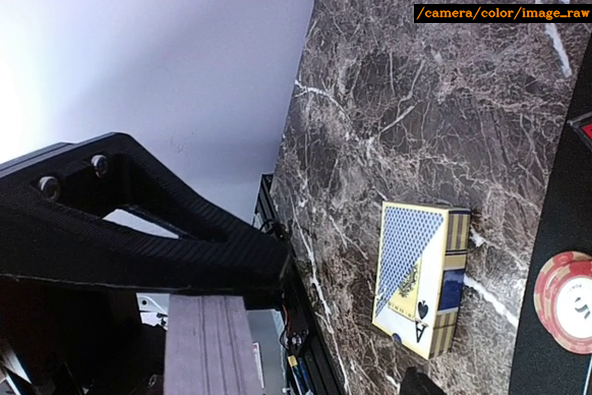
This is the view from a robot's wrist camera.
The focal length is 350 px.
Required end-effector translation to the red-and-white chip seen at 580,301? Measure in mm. Right by 118 mm, up by 7 mm, forward by 22 mm.
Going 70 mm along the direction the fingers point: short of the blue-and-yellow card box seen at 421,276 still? Yes.
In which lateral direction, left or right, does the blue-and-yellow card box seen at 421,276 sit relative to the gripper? Right.
